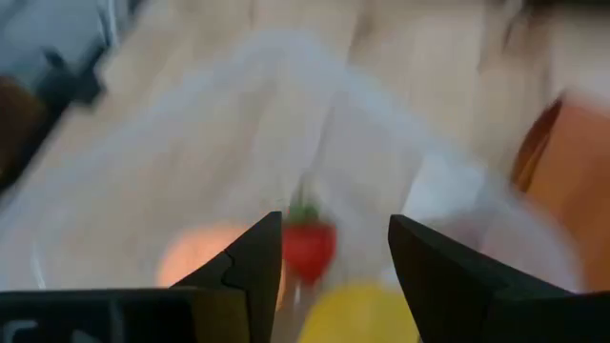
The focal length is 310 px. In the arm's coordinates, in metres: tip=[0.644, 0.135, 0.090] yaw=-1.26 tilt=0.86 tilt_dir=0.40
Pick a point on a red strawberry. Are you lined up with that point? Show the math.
Red strawberry: at (307, 247)
Spot straight below the gripper: (334, 263)
Offset right in the image ≈ -0.013 m
Offset up in the image ≈ 0.005 m
Image right, in the arm's axes = (cos(yaw), sin(yaw)) = (cos(-1.26), sin(-1.26)) = (0.306, -0.952)
Image up, in the arm's axes = (-sin(yaw), cos(yaw)) = (0.952, 0.306)
Move = offset right × image right + offset up × image up = -0.013 × (0.306, -0.952) + 0.005 × (0.952, 0.306) = (0.001, 0.014) m
Target = tip + move = (0.644, 0.135) + (0.001, 0.014) = (0.645, 0.149) m
Distance to move = √(0.001² + 0.014²) = 0.014 m
Lined up (within 0.02 m)? 0.014 < 0.02, so yes
